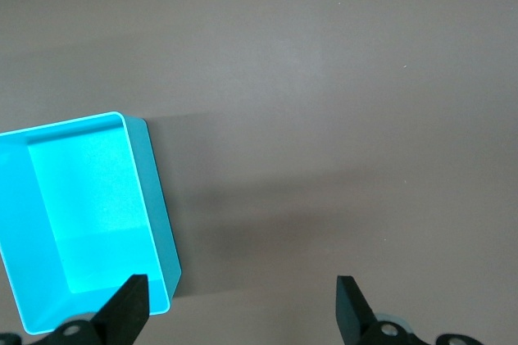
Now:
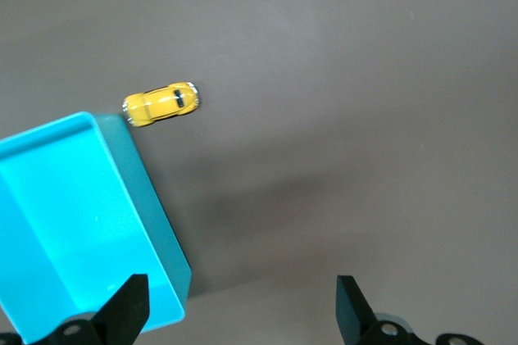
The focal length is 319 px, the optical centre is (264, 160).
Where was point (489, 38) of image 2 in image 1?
[475, 96]
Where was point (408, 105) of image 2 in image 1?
[398, 145]
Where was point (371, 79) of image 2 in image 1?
[367, 117]
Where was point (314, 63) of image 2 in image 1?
[318, 97]
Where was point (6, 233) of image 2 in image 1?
[24, 210]
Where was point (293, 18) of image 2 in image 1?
[304, 57]
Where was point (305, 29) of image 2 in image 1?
[314, 68]
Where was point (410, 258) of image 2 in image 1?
[388, 288]
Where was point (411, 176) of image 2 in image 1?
[395, 210]
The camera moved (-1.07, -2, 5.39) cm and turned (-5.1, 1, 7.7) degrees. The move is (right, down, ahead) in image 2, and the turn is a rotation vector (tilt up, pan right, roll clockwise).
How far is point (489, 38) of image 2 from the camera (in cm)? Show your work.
Match in image 1: (475, 96)
Lens distortion: small
Without the rotation = (475, 96) rotated by (5.1, -1, -7.7) degrees = (460, 39)
Disparity in x = 460 − 489 = -29 px
Pixels from centre = 460 − 264 = 196 px
Depth = (focal length × move right − pixels from centre × move ahead) ÷ disparity = (319 × (-1.07) − 196 × 5.39) ÷ (-29) = (-341.33 − 1056.44) ÷ (-29) = -1397.77 ÷ (-29) = 48.2 cm
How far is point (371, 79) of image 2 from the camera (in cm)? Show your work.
Match in image 1: (367, 117)
Lens distortion: small
Without the rotation = (367, 117) rotated by (5.1, -1, -7.7) degrees = (354, 75)
Disparity in x = 354 − 371 = -17 px
Pixels from centre = 354 − 264 = 90 px
Depth = (focal length × move right − pixels from centre × move ahead) ÷ disparity = (319 × (-1.07) − 90 × 5.39) ÷ (-17) = (-341.33 − 485.1) ÷ (-17) = -826.43 ÷ (-17) = 48.6 cm
